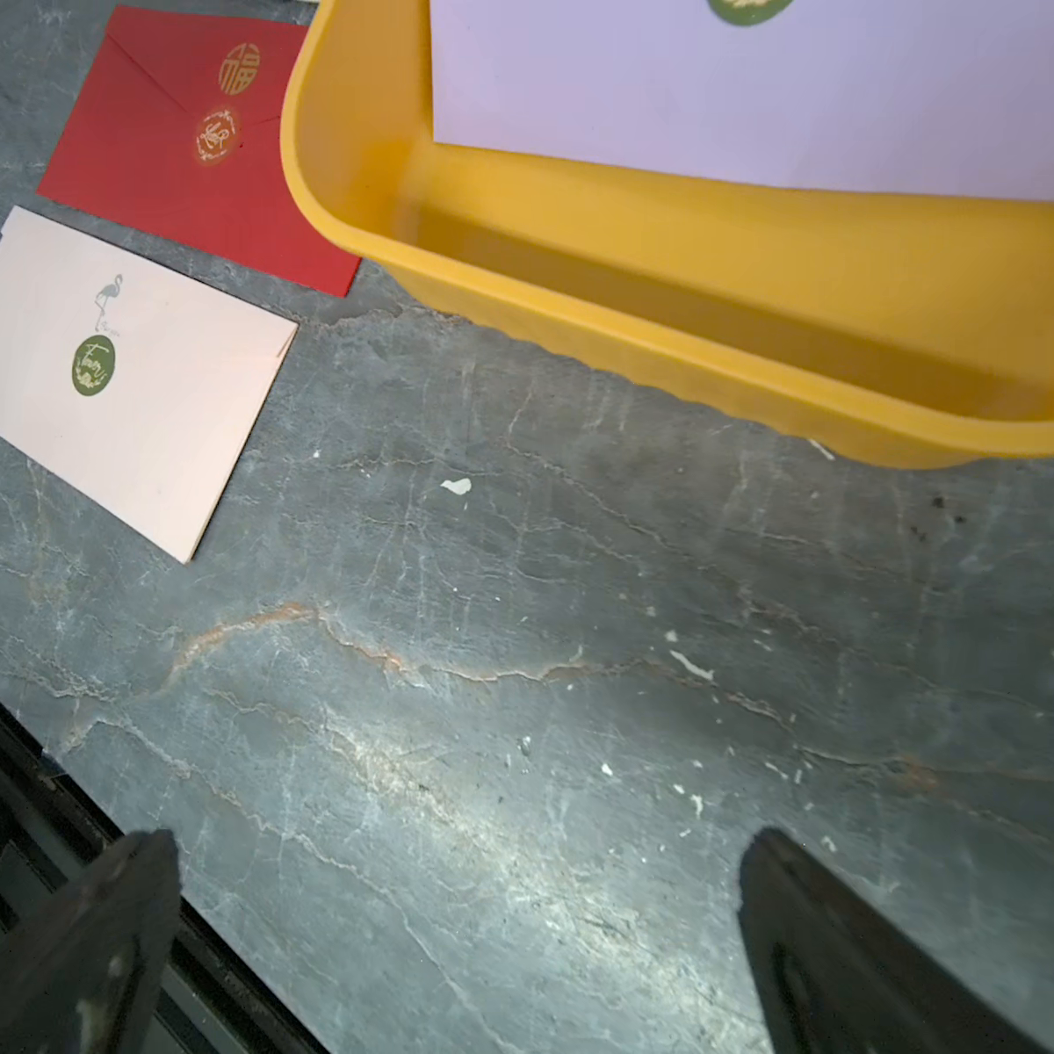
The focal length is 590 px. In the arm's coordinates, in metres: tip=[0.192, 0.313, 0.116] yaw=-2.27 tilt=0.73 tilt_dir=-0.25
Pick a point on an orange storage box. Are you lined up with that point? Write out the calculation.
Orange storage box: pixel (920, 331)
Going straight down, the gripper lands at: (580, 750)
Offset right in the image: about 0.106 m
Offset up in the image: about 0.118 m
Image right, in the arm's axes = (cos(yaw), sin(yaw)) = (cos(-2.27), sin(-2.27)) = (-0.644, -0.765)
Image up, in the arm's axes = (-sin(yaw), cos(yaw)) = (0.765, -0.644)
Move = offset right * image right + offset up * image up = 0.106 * (-0.644, -0.765) + 0.118 * (0.765, -0.644) = (0.022, -0.157) m
New position = tip + move = (0.192, 0.313) + (0.022, -0.157) = (0.214, 0.156) m
Distance to move = sqrt(0.022^2 + (-0.157)^2) = 0.159 m
Lined up (within 0.02 m)? 0.159 >= 0.02, so no
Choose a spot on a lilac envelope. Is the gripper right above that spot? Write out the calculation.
Lilac envelope: pixel (1031, 100)
Going straight down, the gripper lands at: (580, 750)
Offset right in the image: about 0.125 m
Offset up in the image: about 0.159 m
Image right, in the arm's axes = (cos(yaw), sin(yaw)) = (cos(-2.27), sin(-2.27)) = (-0.644, -0.765)
Image up, in the arm's axes = (-sin(yaw), cos(yaw)) = (0.765, -0.644)
Move = offset right * image right + offset up * image up = 0.125 * (-0.644, -0.765) + 0.159 * (0.765, -0.644) = (0.041, -0.198) m
New position = tip + move = (0.192, 0.313) + (0.041, -0.198) = (0.233, 0.115) m
Distance to move = sqrt(0.041^2 + (-0.198)^2) = 0.202 m
Lined up (within 0.02 m)? 0.202 >= 0.02, so no
